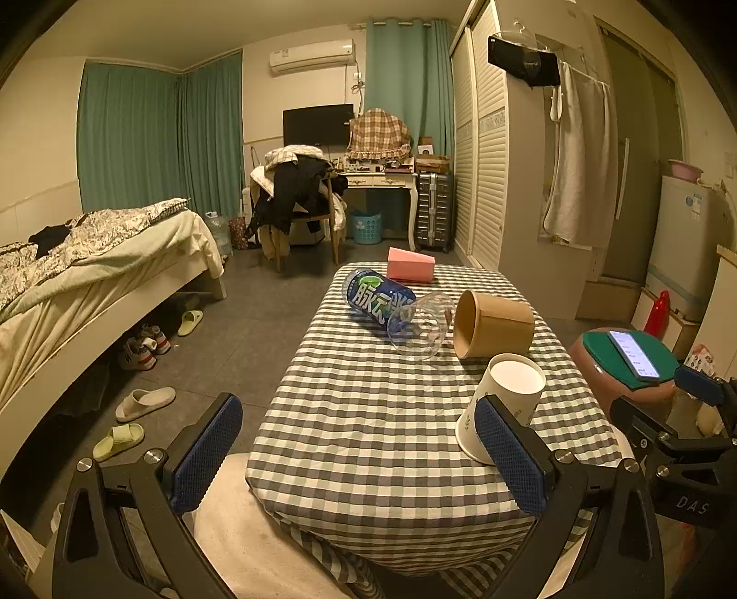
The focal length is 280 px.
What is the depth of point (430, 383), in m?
0.31
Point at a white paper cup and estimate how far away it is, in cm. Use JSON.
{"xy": [512, 377], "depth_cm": 19.5}
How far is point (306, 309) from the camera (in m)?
1.52
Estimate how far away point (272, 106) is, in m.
2.27
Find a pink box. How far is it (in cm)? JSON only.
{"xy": [405, 265], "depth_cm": 54.0}
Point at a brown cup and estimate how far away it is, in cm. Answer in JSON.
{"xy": [489, 325], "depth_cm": 29.4}
